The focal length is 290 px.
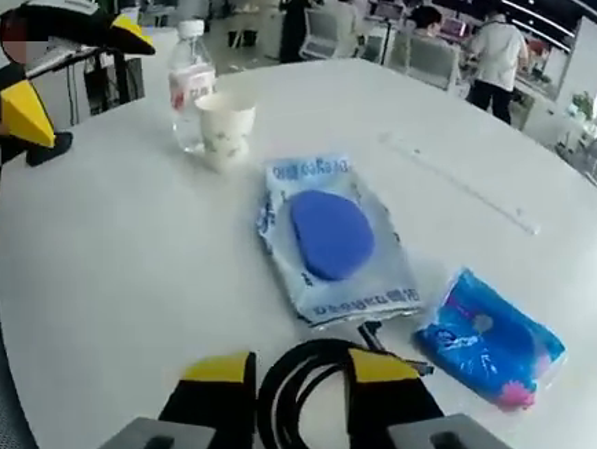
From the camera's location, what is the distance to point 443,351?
190mm

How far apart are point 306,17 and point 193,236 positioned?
310.7cm

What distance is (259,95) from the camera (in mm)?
556

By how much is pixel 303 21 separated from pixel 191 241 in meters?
3.374

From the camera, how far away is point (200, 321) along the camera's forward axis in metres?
0.205

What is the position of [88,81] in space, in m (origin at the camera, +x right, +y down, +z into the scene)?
(-1.316, -0.900, 1.311)

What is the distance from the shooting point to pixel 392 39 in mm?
2775

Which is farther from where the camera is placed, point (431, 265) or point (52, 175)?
point (52, 175)

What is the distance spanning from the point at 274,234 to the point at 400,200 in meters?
0.168

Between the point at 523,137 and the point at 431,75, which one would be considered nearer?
the point at 523,137

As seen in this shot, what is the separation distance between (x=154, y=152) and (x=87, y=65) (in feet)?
5.301

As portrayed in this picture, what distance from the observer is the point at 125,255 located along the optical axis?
24.1 cm

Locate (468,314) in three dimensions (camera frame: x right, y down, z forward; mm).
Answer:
(140, 74, 203)

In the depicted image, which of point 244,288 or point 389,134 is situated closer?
point 244,288

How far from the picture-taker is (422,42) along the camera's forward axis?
1731mm

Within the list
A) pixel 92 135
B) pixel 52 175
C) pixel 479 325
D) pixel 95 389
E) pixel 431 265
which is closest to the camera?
pixel 95 389

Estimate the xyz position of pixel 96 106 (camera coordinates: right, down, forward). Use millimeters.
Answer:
(-1350, -794, 1490)

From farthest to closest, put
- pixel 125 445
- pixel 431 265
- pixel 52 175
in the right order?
pixel 52 175, pixel 431 265, pixel 125 445

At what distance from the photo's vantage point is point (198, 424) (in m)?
0.063

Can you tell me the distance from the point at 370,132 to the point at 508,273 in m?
0.316

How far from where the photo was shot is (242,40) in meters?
4.226

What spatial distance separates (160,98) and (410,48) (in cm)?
206.9

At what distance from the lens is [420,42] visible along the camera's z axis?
1743mm
